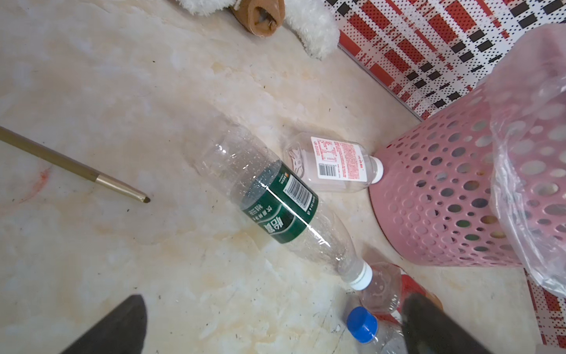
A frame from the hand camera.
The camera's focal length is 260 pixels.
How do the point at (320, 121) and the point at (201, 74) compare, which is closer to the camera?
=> point at (201, 74)
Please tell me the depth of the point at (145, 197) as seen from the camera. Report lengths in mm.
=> 233
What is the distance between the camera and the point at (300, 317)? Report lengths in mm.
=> 295
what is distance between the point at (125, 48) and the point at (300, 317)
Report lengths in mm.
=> 327
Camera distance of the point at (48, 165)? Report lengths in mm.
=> 204
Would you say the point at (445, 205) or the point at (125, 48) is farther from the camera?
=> point at (445, 205)
